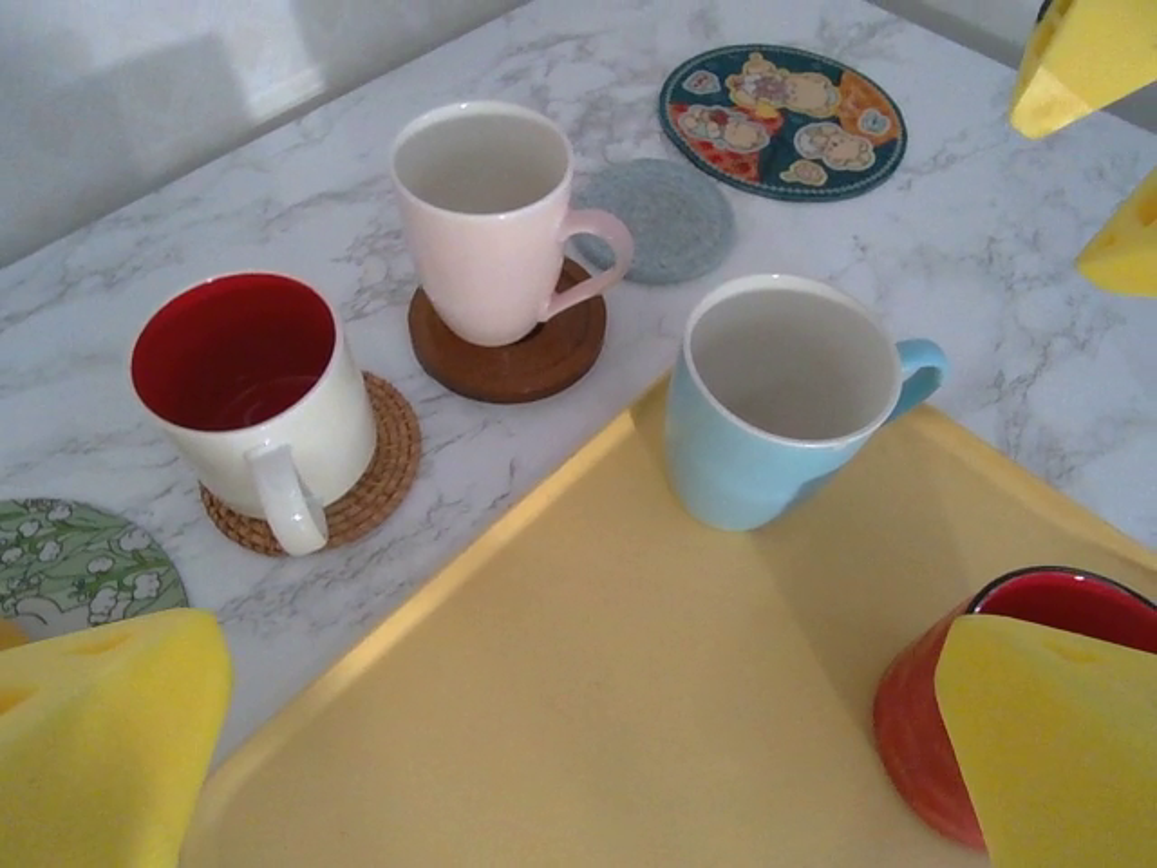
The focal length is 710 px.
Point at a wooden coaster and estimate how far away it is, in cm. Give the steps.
Location: (532, 369)
Endpoints: (413, 343), (599, 352)
Size in pixels = √((599 - 413)² + (352 - 343)²) = 186 px
Actual size ≈ 10.0 cm
Distance = focal length · actual size / size in pixels = 710 · 10.0 / 186 = 38.2 cm
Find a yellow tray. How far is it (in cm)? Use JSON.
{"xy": [633, 686], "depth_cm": 30.0}
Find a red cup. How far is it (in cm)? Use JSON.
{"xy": [1062, 597], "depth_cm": 25.2}
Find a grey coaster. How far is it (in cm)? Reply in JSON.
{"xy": [677, 216], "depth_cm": 44.8}
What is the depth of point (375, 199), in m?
0.452
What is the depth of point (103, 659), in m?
0.077
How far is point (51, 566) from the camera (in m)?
0.314
